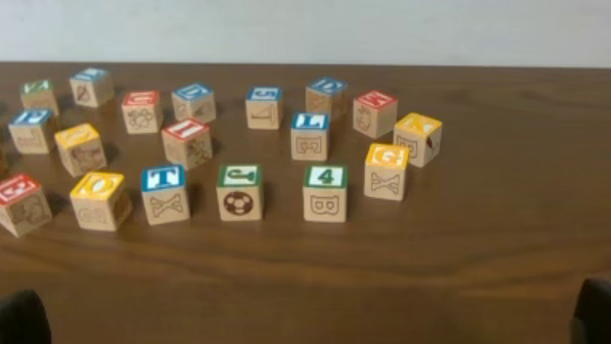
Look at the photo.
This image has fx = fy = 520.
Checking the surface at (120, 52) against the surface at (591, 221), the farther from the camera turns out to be the surface at (120, 52).
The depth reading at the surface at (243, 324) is 305 mm.
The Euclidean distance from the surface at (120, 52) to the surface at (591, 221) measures 537 mm.
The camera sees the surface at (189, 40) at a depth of 617 mm.
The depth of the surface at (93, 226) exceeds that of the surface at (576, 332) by 277 mm.
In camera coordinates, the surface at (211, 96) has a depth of 495 mm.
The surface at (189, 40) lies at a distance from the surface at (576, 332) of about 585 mm.
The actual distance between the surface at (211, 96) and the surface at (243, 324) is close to 254 mm.
